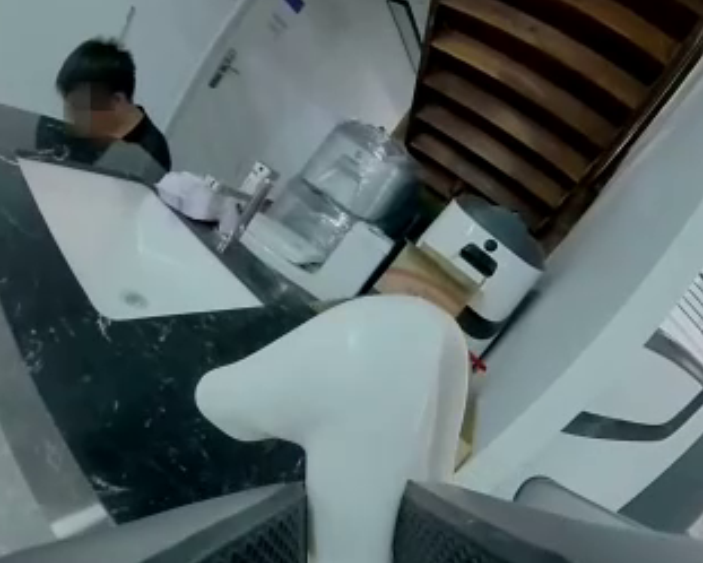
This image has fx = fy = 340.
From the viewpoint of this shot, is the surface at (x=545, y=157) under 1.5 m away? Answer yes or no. No.
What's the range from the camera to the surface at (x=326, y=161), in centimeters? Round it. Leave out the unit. 170
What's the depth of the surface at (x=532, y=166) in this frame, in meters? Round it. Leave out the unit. 2.12
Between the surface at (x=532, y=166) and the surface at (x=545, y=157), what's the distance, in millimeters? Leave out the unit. 228
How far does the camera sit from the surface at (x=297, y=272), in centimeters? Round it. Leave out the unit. 132
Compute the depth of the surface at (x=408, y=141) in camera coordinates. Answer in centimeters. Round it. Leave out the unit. 264
